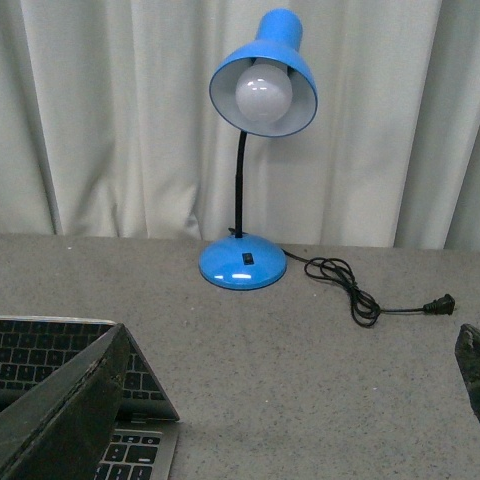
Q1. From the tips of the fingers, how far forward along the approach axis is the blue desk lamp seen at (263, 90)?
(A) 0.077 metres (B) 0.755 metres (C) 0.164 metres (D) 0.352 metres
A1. (D)

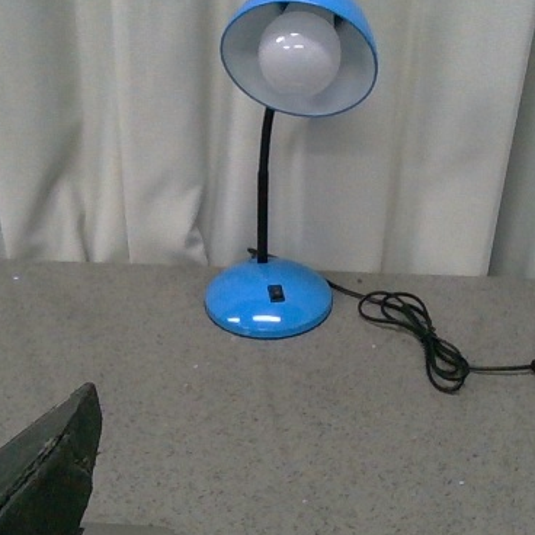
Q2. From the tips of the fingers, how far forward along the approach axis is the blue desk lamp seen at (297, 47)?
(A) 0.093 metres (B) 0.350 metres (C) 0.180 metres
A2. (B)

